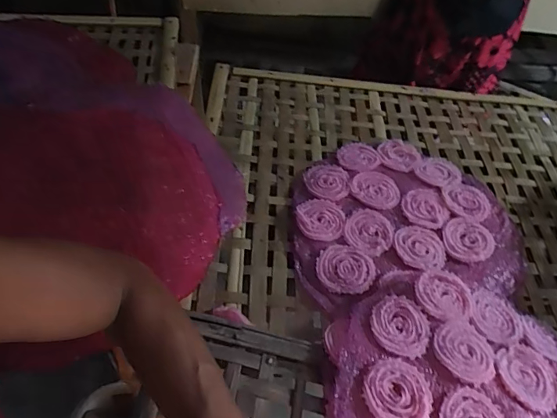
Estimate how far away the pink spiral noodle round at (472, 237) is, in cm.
66.8
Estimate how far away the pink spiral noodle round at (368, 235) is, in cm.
66.6
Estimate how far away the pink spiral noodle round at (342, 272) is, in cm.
62.4
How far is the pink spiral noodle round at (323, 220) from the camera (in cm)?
66.9
